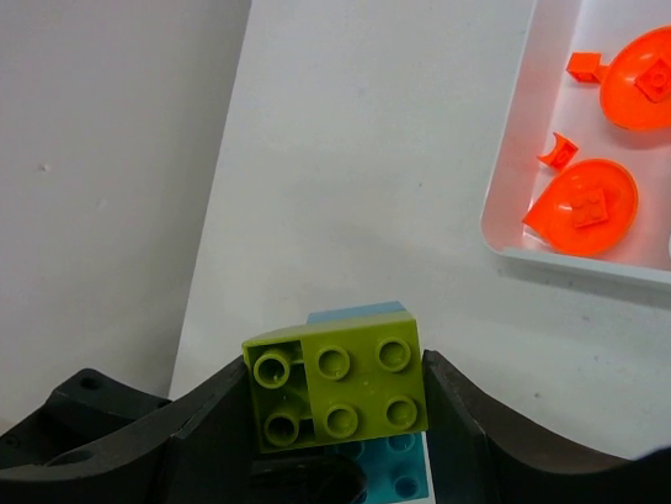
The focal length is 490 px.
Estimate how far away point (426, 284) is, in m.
0.328
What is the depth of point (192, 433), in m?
0.088
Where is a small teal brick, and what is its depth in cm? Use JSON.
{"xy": [390, 462], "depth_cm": 14.8}
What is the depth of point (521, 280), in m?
0.277
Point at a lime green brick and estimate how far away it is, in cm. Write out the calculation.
Position in the image: (336, 381)
Opposite edges: (251, 393), (420, 369)
Apparent size = sqrt((420 - 251)^2 + (393 - 369)^2) = 171 px
Physical size: about 4.6 cm
Depth = focal length * physical size / apparent size = 490 * 4.6 / 171 = 13.2 cm
